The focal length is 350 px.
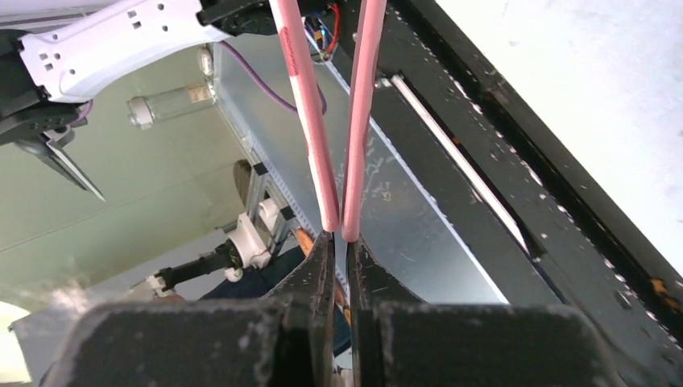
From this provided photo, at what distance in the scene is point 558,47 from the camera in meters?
0.244

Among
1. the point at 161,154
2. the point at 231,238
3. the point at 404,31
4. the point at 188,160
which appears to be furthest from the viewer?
the point at 188,160

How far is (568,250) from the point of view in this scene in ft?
0.971

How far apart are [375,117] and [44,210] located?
138.6cm

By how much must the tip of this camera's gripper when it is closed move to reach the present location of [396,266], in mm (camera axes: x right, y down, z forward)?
(79, 91, 372)

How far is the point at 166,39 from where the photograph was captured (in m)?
0.335

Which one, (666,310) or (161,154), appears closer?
(666,310)

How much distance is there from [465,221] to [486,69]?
6.15 inches

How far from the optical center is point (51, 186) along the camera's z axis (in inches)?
46.13

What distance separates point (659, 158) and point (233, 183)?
5.922 ft

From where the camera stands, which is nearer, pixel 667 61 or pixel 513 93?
pixel 667 61

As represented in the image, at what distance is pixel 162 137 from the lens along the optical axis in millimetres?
1262

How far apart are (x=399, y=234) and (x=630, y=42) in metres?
0.323

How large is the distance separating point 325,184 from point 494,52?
23.5 cm

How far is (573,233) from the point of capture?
0.286m

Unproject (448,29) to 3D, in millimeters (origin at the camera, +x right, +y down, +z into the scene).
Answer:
(93, -147, 308)

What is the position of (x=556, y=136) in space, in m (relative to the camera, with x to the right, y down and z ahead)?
(0.167, -0.045, 0.271)

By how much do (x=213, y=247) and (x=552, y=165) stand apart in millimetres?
2096

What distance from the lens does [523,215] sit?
0.316 meters

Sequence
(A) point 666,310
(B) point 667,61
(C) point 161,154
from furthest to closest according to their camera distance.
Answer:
(C) point 161,154 → (A) point 666,310 → (B) point 667,61

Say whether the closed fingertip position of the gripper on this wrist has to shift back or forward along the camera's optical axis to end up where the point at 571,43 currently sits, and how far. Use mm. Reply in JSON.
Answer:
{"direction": "forward", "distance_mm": 88}

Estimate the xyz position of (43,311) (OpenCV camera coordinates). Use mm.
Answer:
(-1473, 575, 1680)

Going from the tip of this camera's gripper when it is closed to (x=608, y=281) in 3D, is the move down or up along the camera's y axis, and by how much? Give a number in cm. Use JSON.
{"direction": "down", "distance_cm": 5.3}

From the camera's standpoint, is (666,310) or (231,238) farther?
(231,238)

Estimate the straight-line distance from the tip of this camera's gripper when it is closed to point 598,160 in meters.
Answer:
0.218

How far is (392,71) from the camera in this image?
0.375 meters

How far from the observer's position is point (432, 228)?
422mm
